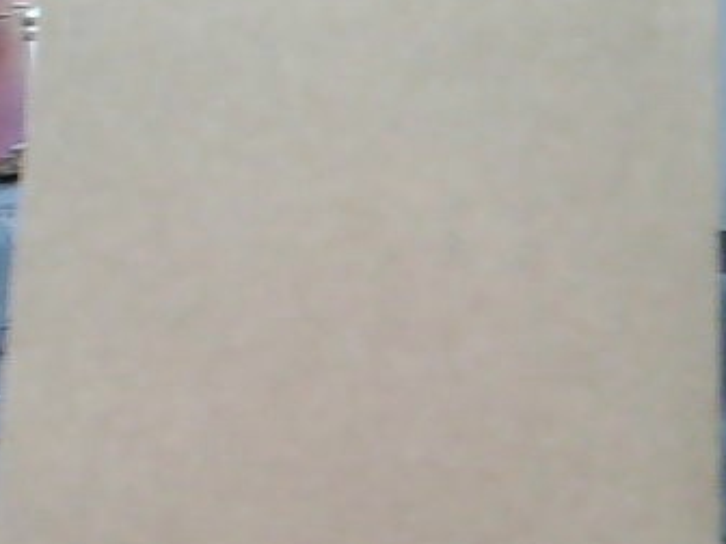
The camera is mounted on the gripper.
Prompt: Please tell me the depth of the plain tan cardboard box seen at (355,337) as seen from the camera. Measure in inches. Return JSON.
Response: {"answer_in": 3.0}

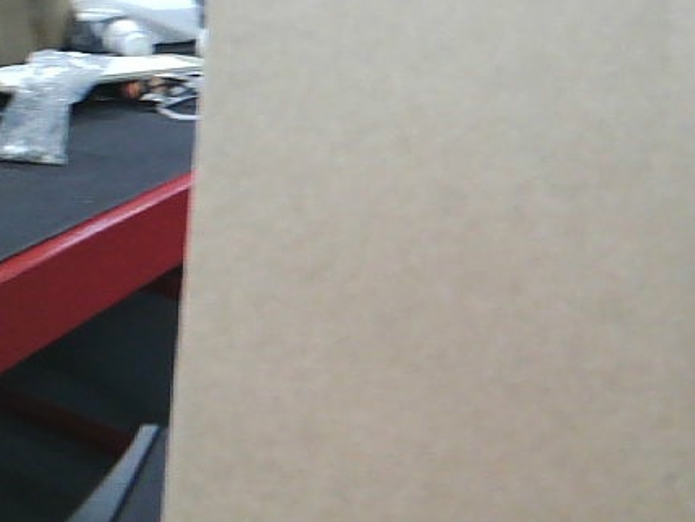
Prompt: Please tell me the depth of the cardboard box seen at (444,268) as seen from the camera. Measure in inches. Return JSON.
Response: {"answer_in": 3.0}

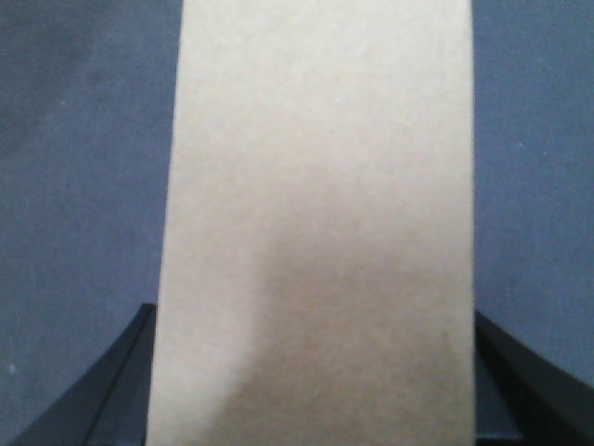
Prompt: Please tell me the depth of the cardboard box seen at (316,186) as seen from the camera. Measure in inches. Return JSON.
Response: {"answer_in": 3.1}

